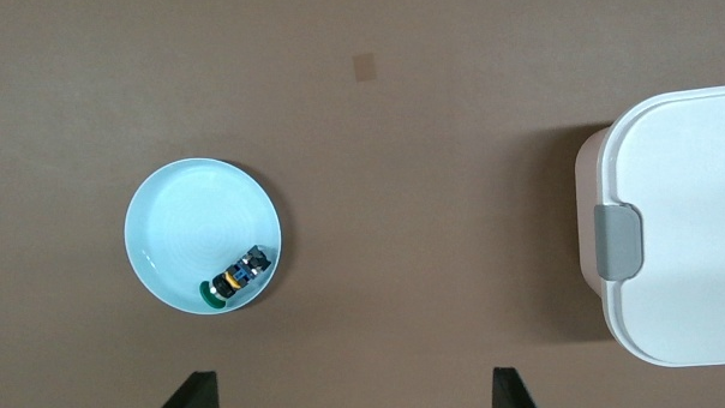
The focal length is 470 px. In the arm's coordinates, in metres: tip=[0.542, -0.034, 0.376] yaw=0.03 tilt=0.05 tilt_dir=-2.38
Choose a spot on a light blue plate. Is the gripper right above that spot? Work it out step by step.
Light blue plate: pixel (198, 211)
Where the gripper would land: (392, 214)
Gap right in the image: about -0.231 m
Gap up in the image: about 0.007 m
Image right, in the arm's axes = (cos(yaw), sin(yaw)) = (cos(0.03), sin(0.03)) = (1.000, 0.030)
Image up, in the arm's axes = (-sin(yaw), cos(yaw)) = (-0.030, 1.000)
Move = gap right * image right + gap up * image up = -0.231 * (1.000, 0.030) + 0.007 * (-0.030, 1.000) = (-0.231, 0.000) m
New position = tip + move = (0.542, -0.034) + (-0.231, 0.000) = (0.311, -0.034) m
Length of the move = sqrt((-0.231)^2 + 0.000^2) = 0.231 m
Lined up (within 0.02 m)? 0.231 >= 0.02, so no
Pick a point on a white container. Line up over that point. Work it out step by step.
White container: pixel (673, 179)
Where the gripper would land: (392, 214)
Gap right in the image: about 0.238 m
Gap up in the image: about 0.049 m
Image right, in the arm's axes = (cos(yaw), sin(yaw)) = (cos(0.03), sin(0.03)) = (1.000, 0.030)
Image up, in the arm's axes = (-sin(yaw), cos(yaw)) = (-0.030, 1.000)
Move = gap right * image right + gap up * image up = 0.238 * (1.000, 0.030) + 0.049 * (-0.030, 1.000) = (0.237, 0.056) m
New position = tip + move = (0.542, -0.034) + (0.237, 0.056) = (0.779, 0.022) m
Length of the move = sqrt(0.237^2 + 0.056^2) = 0.244 m
Lined up to begin with (within 0.02 m)? 0.244 >= 0.02, so no
